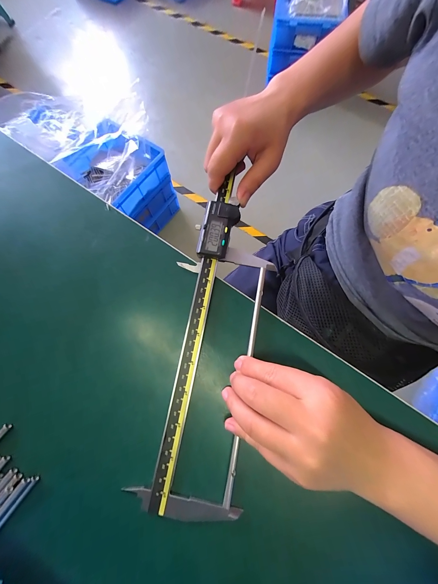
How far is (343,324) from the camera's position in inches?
11.48

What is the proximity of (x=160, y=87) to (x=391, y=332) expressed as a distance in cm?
159.0

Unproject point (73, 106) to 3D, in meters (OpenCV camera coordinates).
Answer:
(-0.658, -0.842, 1.009)

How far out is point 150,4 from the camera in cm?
131.5

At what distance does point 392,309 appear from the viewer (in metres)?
0.258

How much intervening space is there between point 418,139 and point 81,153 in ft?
2.970

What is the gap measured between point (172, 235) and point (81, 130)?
59.5 cm

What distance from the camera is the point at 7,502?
0.173 m

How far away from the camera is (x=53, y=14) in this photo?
3.890 feet

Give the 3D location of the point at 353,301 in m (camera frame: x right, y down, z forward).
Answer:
(0.177, 0.012, 0.293)

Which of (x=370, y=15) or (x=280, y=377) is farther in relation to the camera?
(x=370, y=15)

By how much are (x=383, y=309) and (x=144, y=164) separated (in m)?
0.873

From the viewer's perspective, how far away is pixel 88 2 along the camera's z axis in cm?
124.8

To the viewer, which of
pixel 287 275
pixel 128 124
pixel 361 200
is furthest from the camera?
pixel 128 124

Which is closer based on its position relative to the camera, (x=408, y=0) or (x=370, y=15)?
(x=408, y=0)

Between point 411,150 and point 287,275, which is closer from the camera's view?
point 411,150

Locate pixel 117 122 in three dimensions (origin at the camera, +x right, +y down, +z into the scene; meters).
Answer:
(-0.348, -0.584, 0.765)

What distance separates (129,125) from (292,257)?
770 millimetres

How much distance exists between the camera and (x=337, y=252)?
305 millimetres

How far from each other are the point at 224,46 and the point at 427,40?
1.703 m

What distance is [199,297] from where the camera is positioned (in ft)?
0.703

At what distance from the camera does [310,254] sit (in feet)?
1.115

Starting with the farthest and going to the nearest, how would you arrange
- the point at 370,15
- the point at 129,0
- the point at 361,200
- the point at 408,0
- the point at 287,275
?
the point at 129,0 → the point at 287,275 → the point at 361,200 → the point at 370,15 → the point at 408,0
